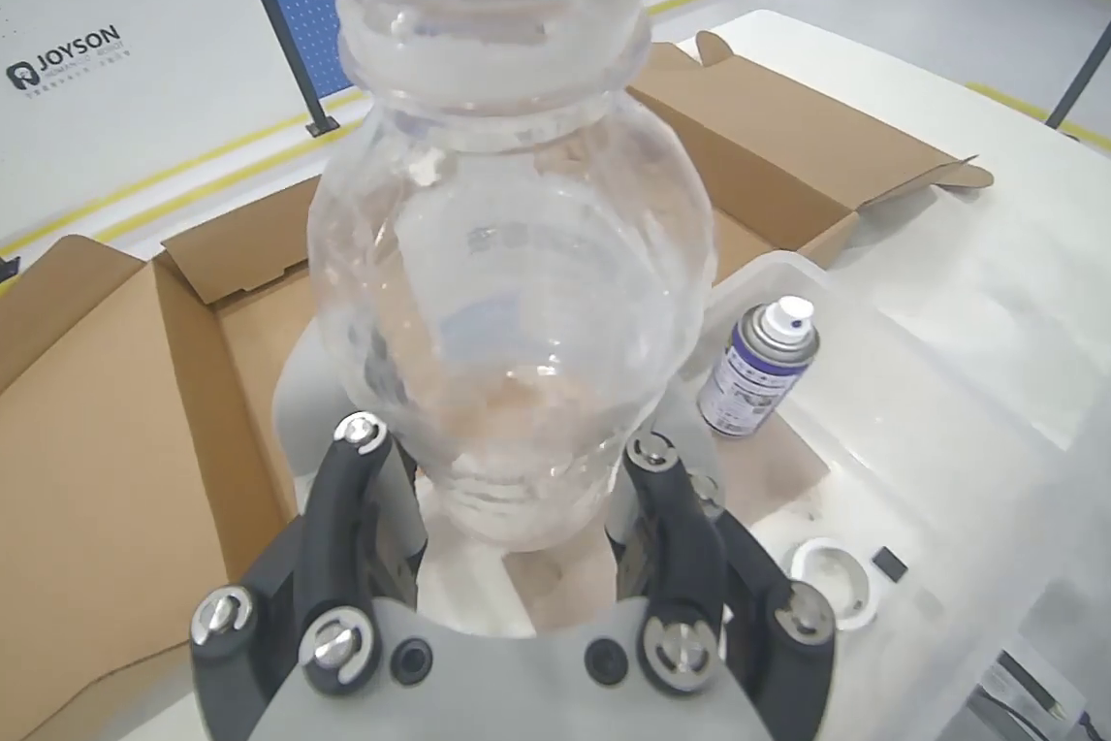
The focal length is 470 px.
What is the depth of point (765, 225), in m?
0.409
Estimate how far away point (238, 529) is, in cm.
25.7
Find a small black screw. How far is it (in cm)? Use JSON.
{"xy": [606, 656], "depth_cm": 6.1}
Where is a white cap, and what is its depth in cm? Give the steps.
Pixel: (786, 322)
Opposite edges: (787, 296), (787, 344)
Span in pixels = 344 − 296 = 48 px
True span ≈ 2.5 cm
Depth = focal length × true span ÷ span in pixels = 470 × 2.5 ÷ 48 = 24.5 cm
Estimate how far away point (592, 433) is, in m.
0.087
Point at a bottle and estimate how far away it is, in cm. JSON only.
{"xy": [511, 254], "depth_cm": 6.9}
